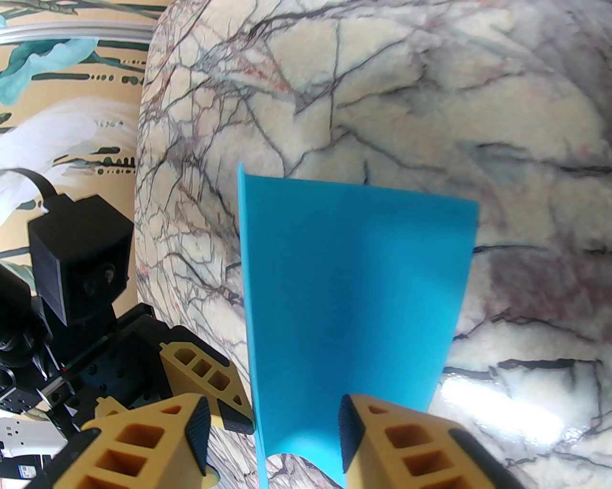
Between pixel (435,349) and pixel (260,159), which is nearer the lens?
pixel (435,349)
How far from the camera would you say pixel (58,283) is? A rough figure will do.
around 10 cm
Report the depth value at pixel (446,376). A rough figure will do.
around 12 cm
How far into the scene is pixel (470,259), counting from the camera? A rough figure will do.
around 11 cm
Give an estimate of the distance between pixel (237,424) and pixel (260,159). A rough figure will do.
around 17 cm
Report the depth value at pixel (237,424). A rough figure will do.
around 15 cm
please estimate depth for pixel (523,366)
A rough figure will do.
around 9 cm
